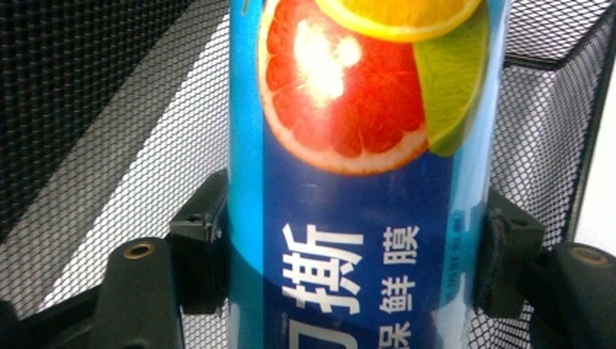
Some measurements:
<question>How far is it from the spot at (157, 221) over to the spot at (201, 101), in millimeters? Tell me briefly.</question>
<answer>It comes to 95 mm.</answer>
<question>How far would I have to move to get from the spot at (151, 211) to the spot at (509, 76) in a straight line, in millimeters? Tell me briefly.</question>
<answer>Around 249 mm.</answer>
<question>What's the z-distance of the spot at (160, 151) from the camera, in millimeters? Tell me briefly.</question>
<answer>The camera is 238 mm from the spot at (160, 151).</answer>
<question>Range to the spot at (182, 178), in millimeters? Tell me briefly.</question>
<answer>I'd say 227 mm.</answer>
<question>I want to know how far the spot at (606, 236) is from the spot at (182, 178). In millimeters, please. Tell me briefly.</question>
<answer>About 248 mm, straight-line.</answer>
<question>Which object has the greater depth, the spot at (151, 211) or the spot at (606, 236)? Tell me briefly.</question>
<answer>My answer is the spot at (151, 211).</answer>
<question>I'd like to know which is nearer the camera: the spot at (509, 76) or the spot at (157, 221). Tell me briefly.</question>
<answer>The spot at (509, 76) is in front.</answer>
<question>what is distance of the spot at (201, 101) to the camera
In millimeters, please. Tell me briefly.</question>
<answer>It's about 242 mm away.</answer>
